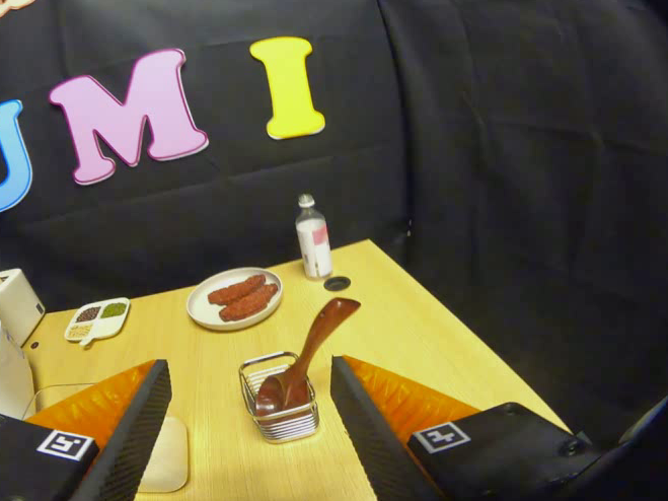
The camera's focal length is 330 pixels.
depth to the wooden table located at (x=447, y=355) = 0.45 metres
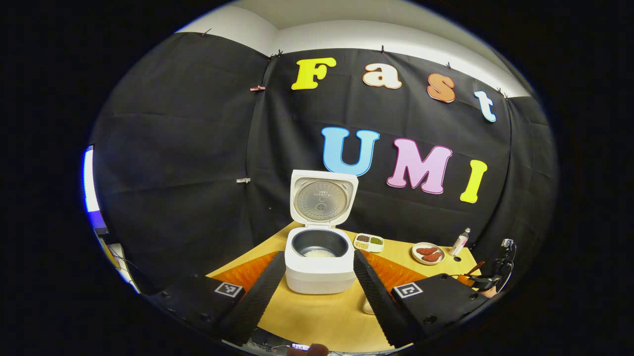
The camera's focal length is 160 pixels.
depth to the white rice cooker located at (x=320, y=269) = 0.35 metres
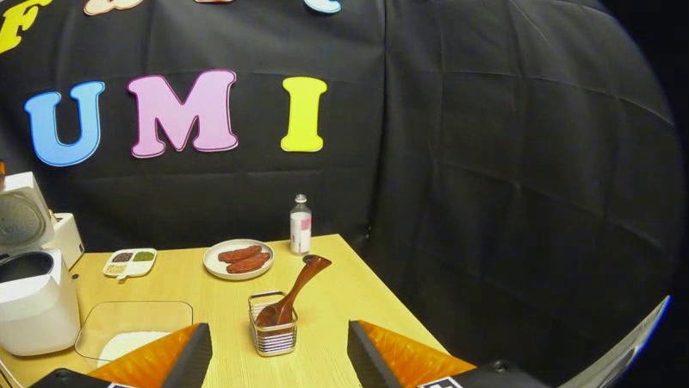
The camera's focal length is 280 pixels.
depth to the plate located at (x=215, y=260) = 0.69 metres
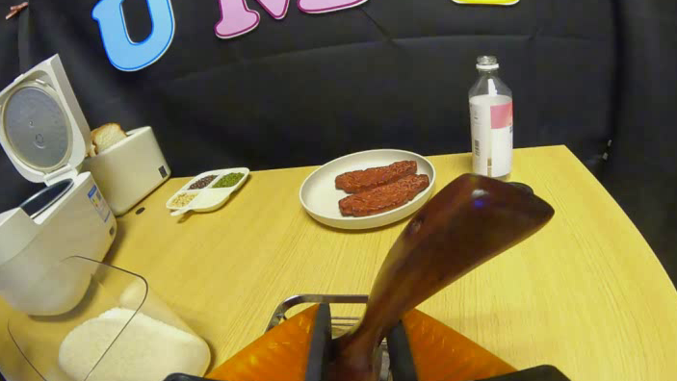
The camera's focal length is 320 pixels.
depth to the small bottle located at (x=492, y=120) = 0.35 metres
